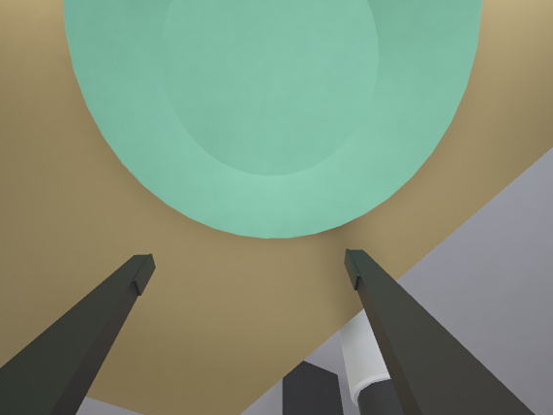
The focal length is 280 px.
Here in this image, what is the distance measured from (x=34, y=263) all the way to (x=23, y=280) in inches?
1.27

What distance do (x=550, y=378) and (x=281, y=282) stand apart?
200.1 centimetres

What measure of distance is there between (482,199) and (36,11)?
0.327m

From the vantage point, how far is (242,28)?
16.3 centimetres

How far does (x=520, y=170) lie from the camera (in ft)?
0.670

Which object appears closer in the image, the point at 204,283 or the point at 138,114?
the point at 138,114

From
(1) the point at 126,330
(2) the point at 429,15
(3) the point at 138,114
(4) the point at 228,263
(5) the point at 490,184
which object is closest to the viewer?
(2) the point at 429,15

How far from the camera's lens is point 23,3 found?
163 millimetres

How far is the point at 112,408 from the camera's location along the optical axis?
1.764 metres

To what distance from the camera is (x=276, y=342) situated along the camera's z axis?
1.031 ft

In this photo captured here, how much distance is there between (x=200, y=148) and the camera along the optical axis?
0.199 m

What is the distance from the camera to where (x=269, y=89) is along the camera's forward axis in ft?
0.586

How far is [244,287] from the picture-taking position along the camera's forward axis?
0.273 m

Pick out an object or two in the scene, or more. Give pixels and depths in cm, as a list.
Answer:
- plate [272, 87]: 17.8 cm

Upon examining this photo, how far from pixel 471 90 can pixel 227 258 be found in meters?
0.222

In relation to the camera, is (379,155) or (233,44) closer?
(233,44)

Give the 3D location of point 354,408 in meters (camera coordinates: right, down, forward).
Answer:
(0.467, 1.201, 1.658)

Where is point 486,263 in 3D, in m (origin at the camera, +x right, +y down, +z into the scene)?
(0.812, 0.216, 1.081)
